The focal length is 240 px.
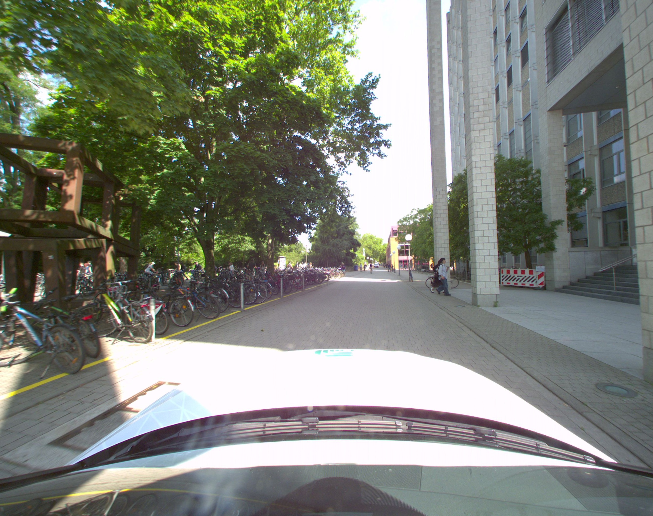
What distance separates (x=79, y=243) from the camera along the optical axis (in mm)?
6704

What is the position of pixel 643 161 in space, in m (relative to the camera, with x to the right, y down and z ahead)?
(3.57, -1.08, 2.79)

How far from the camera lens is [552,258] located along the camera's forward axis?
40.0 feet

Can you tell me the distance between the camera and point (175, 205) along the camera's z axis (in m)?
7.21

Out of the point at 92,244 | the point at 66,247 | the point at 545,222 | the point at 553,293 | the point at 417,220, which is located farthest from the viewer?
the point at 417,220

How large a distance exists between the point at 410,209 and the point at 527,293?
43.1 metres

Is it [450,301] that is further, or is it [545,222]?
[545,222]

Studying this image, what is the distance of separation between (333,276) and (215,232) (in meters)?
16.8

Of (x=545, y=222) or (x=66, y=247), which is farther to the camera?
(x=545, y=222)

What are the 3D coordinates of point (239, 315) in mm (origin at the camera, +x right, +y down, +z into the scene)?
(-2537, 1617, 6767)

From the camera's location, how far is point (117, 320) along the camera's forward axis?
474cm

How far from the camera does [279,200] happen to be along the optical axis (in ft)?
29.5

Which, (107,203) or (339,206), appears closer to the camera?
(107,203)

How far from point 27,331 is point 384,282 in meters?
18.1

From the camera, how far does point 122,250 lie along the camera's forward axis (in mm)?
9059

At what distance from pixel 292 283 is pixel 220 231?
6.30 m

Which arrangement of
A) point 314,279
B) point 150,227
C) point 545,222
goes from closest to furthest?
point 545,222
point 150,227
point 314,279

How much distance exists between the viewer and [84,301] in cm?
785

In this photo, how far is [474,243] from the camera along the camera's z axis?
7.84m

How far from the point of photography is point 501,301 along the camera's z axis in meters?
8.69

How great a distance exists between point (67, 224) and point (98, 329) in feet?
15.1

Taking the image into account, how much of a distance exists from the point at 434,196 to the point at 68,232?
15217 mm

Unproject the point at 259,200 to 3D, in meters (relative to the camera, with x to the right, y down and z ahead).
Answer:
(-2.62, -2.02, 8.89)
